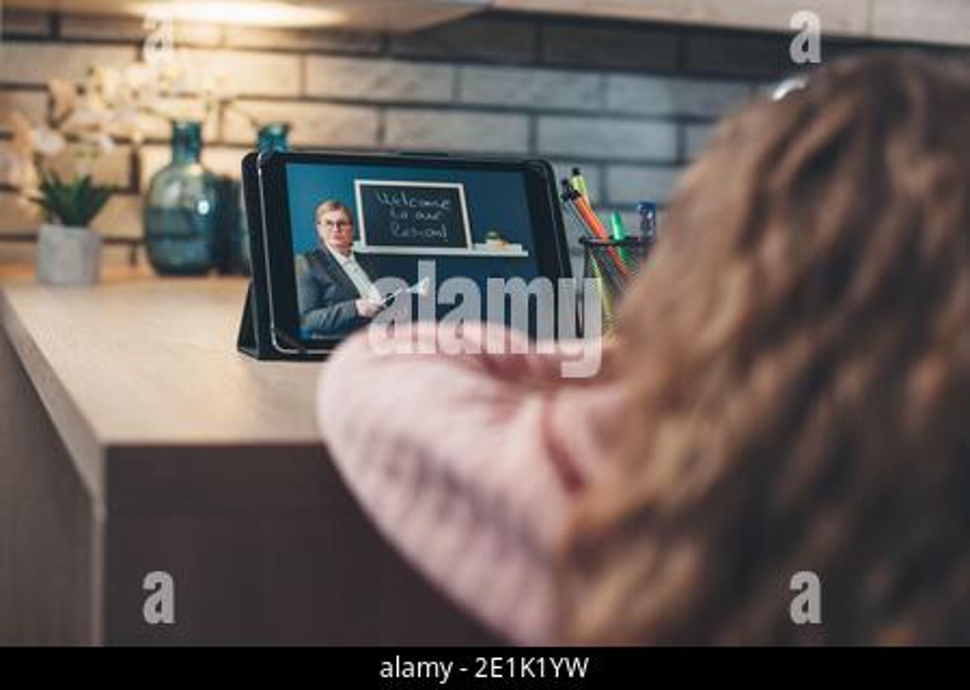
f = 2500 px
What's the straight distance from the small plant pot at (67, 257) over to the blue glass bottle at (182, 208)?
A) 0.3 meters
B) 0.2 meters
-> B
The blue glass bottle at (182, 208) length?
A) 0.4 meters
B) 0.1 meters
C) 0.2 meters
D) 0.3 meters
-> C
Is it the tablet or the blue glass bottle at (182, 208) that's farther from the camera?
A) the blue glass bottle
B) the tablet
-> A
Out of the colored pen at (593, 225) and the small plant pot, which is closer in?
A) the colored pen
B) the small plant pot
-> A
